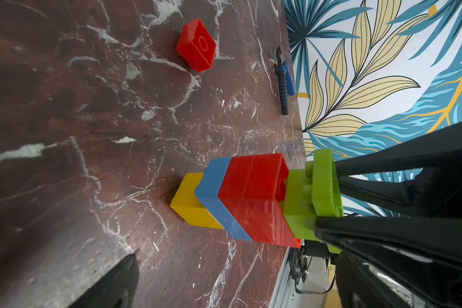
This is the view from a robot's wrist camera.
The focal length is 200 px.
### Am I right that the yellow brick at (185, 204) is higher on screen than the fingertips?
Yes.

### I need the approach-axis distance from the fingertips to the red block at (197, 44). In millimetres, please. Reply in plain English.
The red block at (197, 44) lies ahead of the gripper tips, along the gripper axis, by 152 millimetres.

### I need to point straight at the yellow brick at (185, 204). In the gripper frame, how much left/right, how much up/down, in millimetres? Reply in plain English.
To line the gripper up with the yellow brick at (185, 204) in its own frame, it should move 42 millimetres left and 23 millimetres down.

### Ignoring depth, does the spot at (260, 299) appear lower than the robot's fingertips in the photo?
Yes.

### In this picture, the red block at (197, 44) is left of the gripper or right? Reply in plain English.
With the gripper as reference, the red block at (197, 44) sits to the left.

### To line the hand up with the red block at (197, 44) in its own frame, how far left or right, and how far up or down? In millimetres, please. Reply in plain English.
To center the red block at (197, 44) on the tool axis, the gripper moves 39 millimetres left and 83 millimetres up.

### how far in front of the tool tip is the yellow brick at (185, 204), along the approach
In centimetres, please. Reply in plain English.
The axial distance from the jaws to the yellow brick at (185, 204) is 6.2 centimetres.

